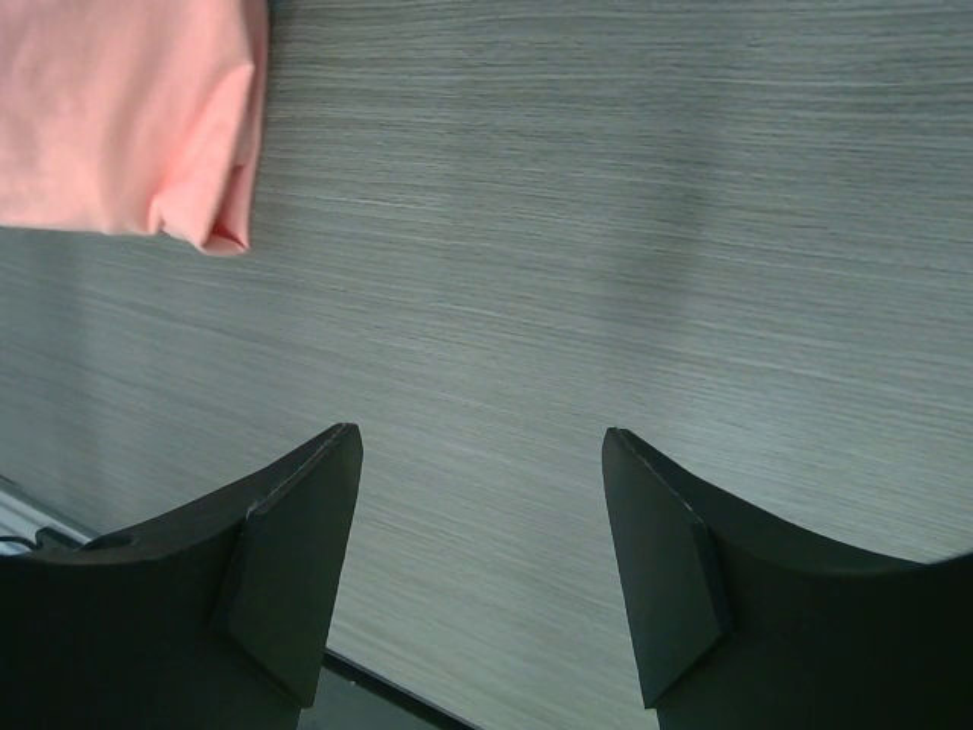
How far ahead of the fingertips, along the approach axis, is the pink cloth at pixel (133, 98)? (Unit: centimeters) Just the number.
25.5
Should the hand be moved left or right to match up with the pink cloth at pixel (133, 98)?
left
